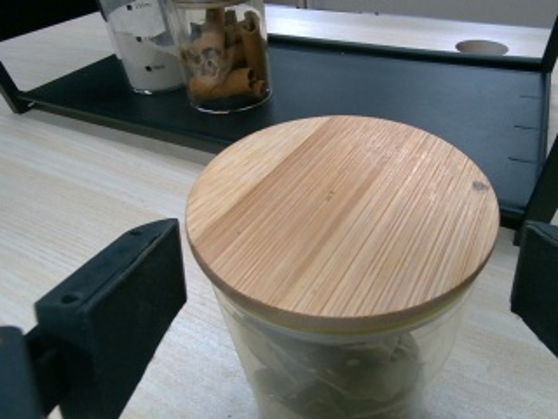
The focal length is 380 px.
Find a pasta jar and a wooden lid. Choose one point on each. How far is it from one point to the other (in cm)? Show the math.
Pasta jar: pixel (218, 28), depth ≈ 29.3 cm
Wooden lid: pixel (344, 212), depth ≈ 10.9 cm
Difference in the image plane ≈ 16.3 cm
Depth difference = 29.3 − 10.9 = 18.4 cm
Straight-line distance = √(difference in the image plane² + depth difference²) = √(16.3² + 18.4²) = 24.6 cm
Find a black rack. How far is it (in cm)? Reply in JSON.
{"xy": [473, 98], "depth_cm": 33.2}
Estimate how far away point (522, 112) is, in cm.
31.0
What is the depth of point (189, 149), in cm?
30.2
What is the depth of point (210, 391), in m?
0.158
